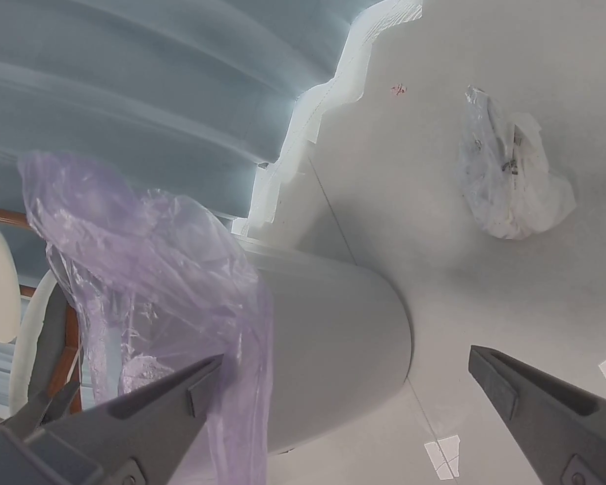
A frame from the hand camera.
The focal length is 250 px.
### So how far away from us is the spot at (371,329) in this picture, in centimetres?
Roughly 21.1 cm from the viewpoint.

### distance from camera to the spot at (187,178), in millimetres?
Depth: 587 mm.

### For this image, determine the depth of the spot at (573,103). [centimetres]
Depth: 12.5 cm.

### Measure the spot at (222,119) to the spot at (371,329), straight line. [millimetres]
Close to 482 mm.

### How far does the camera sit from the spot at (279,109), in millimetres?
Estimated at 532 mm.

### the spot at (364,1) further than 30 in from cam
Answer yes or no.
no

